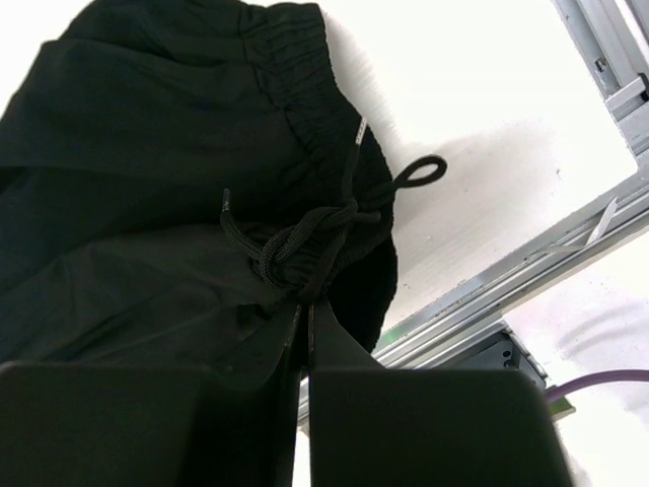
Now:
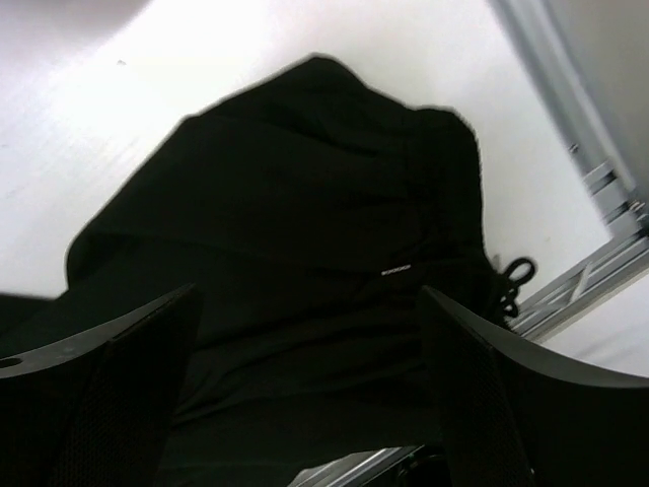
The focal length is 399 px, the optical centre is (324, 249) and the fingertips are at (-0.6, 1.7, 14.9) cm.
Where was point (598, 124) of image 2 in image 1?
[634, 25]
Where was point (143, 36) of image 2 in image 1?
out of view
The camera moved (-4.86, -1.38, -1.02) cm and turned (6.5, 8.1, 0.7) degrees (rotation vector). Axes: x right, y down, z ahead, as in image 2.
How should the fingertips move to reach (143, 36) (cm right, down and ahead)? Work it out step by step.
Match in image 1: out of view, so can't triangulate
Depth by eye ≈ 22.0 cm
Right of the camera ≈ -10.2 cm
Down from the camera ≈ -12.0 cm
Offset = (right, down, depth) - fingertips = (-10.2, -12.0, 22.0) - (-0.6, 1.7, 14.9) = (-9.6, -13.7, 7.1) cm
Between the fingers? no
